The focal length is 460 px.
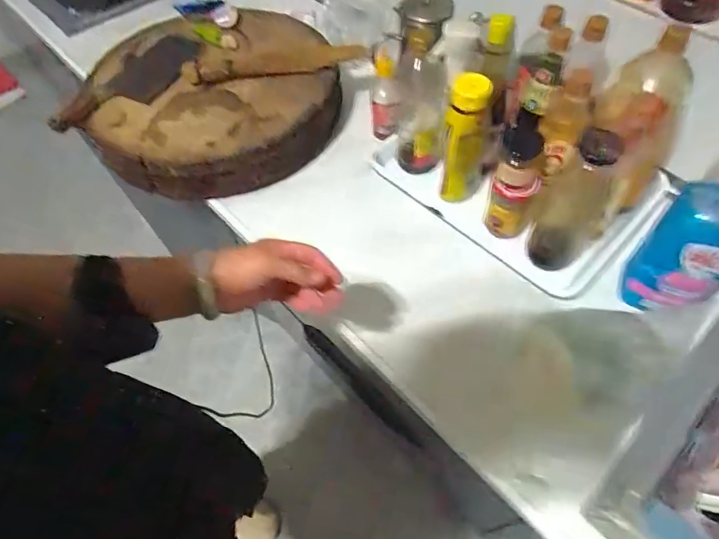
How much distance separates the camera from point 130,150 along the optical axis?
805mm

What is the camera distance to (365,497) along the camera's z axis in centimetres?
133.6

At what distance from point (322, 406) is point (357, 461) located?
0.627 feet

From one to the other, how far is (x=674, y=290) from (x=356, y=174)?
1.788 feet

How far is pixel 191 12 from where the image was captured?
40.39 inches

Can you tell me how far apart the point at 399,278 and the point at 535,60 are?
39.8 cm

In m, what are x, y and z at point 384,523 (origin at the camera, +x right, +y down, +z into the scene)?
(0.073, 0.726, 1.300)

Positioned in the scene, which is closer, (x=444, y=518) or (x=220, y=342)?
(x=444, y=518)

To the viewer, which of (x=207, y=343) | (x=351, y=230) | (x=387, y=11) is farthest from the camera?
(x=207, y=343)

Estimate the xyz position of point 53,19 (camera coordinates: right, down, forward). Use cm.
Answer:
(-80.2, -65.8, 127.2)

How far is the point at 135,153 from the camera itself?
0.808 m

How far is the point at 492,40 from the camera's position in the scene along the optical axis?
0.643m

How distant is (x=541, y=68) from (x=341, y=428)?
1.121 metres

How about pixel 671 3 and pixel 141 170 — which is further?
pixel 141 170

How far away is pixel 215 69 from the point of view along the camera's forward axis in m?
0.886

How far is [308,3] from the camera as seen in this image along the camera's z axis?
1263 mm

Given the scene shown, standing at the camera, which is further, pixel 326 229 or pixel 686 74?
pixel 326 229

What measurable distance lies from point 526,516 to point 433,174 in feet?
1.795

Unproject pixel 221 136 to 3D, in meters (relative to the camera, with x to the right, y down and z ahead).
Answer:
(-0.241, -0.235, 0.829)

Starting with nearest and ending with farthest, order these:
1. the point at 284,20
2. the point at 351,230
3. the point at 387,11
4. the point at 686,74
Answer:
the point at 686,74 < the point at 351,230 < the point at 284,20 < the point at 387,11

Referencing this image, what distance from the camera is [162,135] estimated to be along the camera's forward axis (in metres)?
0.848

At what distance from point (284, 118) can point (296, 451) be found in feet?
3.233

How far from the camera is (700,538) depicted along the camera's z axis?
494mm
